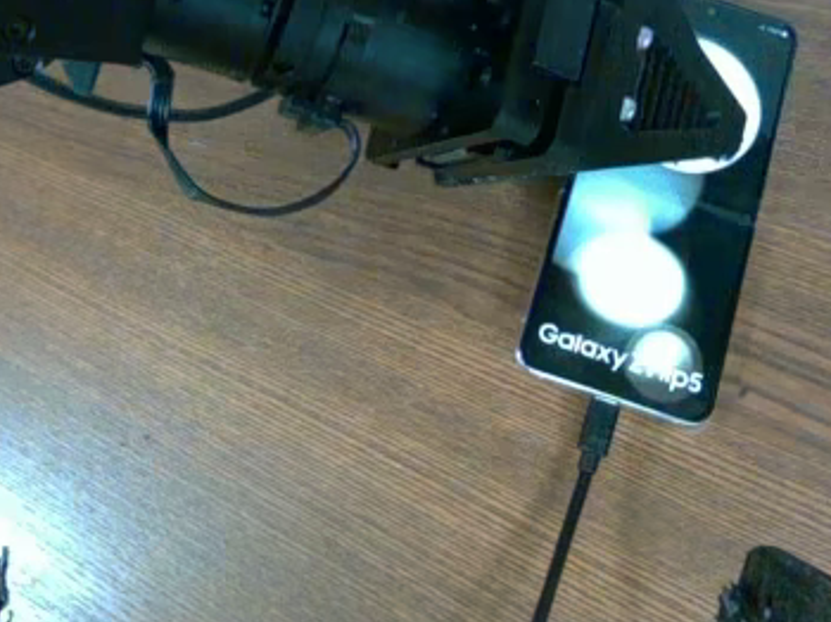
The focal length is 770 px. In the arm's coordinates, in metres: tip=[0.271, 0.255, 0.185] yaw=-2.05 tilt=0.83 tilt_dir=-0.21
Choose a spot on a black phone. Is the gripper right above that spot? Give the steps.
Black phone: pixel (632, 307)
Going straight down, the gripper lands at: (527, 584)
Offset right in the image ~ 0.046 m
Offset up in the image ~ 0.096 m
Image right, in the arm's axes = (cos(yaw), sin(yaw)) = (cos(-2.05), sin(-2.05)) = (-0.461, -0.887)
Image up, in the arm's axes = (-sin(yaw), cos(yaw)) = (0.887, -0.461)
Move = offset right * image right + offset up * image up = 0.046 * (-0.461, -0.887) + 0.096 * (0.887, -0.461) = (0.064, -0.085) m
Goal = tip + move = (0.271, 0.255) + (0.064, -0.085) = (0.335, 0.170) m
Distance to move = sqrt(0.064**2 + (-0.085)**2) = 0.106 m
Lined up (within 0.02 m)? 0.106 >= 0.02, so no
